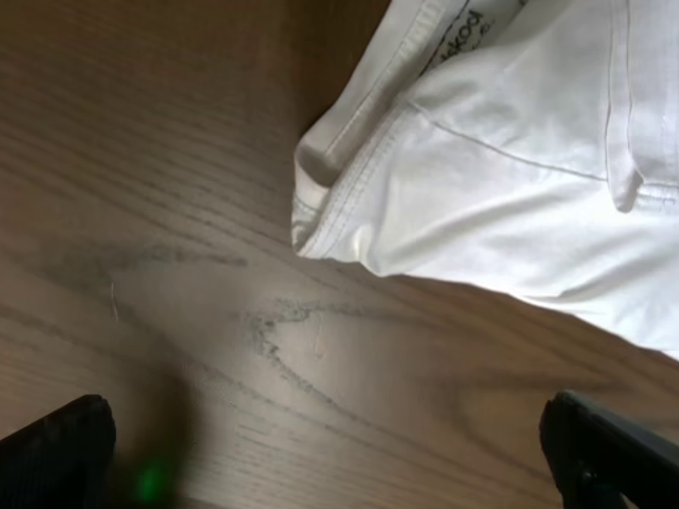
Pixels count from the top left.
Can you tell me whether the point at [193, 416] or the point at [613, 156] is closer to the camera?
the point at [613, 156]

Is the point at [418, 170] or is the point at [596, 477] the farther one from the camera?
the point at [418, 170]

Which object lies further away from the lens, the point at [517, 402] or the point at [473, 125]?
the point at [517, 402]

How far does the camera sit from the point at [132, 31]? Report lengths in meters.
around 0.190 m

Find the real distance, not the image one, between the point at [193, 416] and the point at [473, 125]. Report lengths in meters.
around 0.211 m

